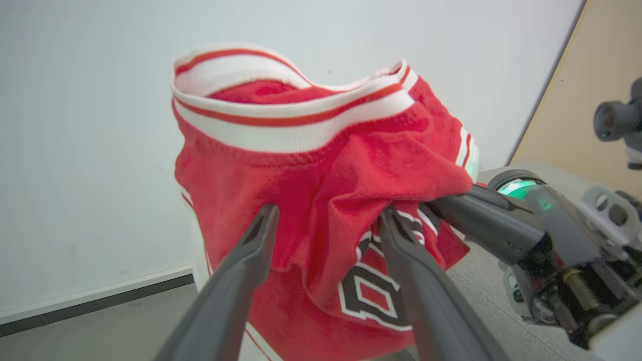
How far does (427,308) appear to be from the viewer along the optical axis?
0.063m

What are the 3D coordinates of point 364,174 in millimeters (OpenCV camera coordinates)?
(18, -7, 101)

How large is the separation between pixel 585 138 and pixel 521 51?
0.505 meters

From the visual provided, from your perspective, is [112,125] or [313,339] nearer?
[313,339]

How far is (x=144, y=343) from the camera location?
0.553 m

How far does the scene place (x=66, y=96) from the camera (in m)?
0.395

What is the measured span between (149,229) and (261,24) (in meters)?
0.531

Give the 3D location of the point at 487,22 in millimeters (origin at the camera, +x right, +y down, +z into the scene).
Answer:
(591, -603, 838)

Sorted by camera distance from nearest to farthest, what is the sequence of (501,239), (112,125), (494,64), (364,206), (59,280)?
(364,206) → (501,239) → (112,125) → (59,280) → (494,64)

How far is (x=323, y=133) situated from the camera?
4.08 inches

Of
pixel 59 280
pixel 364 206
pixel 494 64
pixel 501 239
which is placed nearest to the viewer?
pixel 364 206

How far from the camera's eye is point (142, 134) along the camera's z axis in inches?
18.97

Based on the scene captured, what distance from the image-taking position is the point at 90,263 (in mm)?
533

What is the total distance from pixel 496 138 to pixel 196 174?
5.120 feet

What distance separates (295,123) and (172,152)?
1.730 feet

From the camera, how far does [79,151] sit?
437mm

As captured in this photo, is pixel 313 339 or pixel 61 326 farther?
pixel 61 326

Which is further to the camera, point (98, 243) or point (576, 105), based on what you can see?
point (576, 105)

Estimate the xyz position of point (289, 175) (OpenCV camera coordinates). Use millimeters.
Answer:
(-14, -7, 108)

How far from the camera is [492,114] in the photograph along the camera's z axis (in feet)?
3.804

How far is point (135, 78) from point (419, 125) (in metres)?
0.537

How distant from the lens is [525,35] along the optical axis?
3.269 ft

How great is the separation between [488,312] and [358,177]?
17.28 inches
